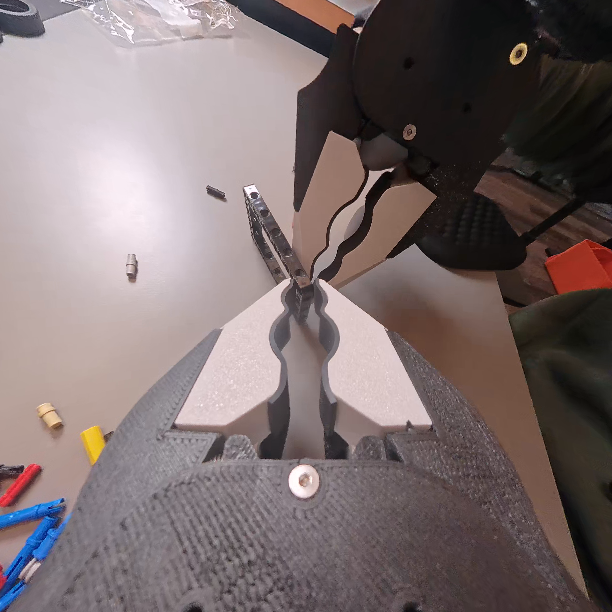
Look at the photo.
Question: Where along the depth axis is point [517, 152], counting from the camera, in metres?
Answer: 0.224 m

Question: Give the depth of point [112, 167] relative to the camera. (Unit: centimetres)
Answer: 20.9 cm

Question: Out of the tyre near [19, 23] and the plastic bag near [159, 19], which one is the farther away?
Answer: The plastic bag

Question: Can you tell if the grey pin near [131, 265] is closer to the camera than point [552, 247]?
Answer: Yes

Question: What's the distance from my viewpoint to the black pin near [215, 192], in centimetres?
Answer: 22.8 cm

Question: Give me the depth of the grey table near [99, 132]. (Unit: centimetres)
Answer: 22.3 cm

